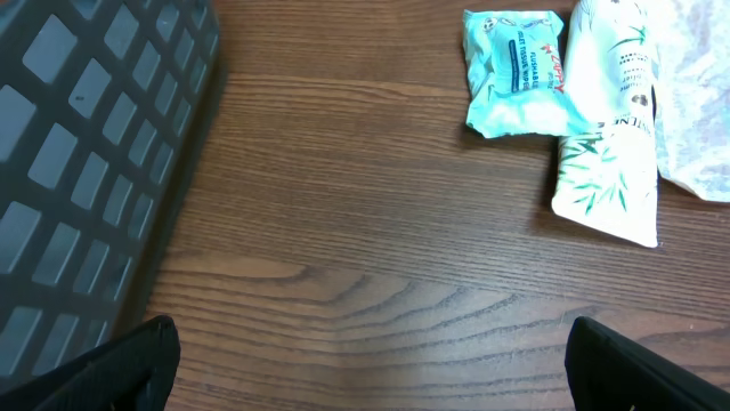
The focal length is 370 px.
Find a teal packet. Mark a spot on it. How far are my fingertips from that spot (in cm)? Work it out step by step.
Where the fingertips would meet: at (363, 337), depth ≈ 9.5 cm
Teal packet: at (518, 106), depth ≈ 24.9 cm
Forward = object depth - fingertip depth = 24.9 - 9.5 = 15.4 cm
Right of the fingertips ≈ 10.3 cm
Down from the fingertips ≈ -10.1 cm
Total distance = sqrt(forward^2 + right^2 + down^2) = sqrt(15.4^2 + 10.3^2 + (-10.1)^2) = 21.1 cm
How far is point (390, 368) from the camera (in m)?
0.22
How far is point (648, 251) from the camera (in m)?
0.23
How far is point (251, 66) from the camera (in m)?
0.33
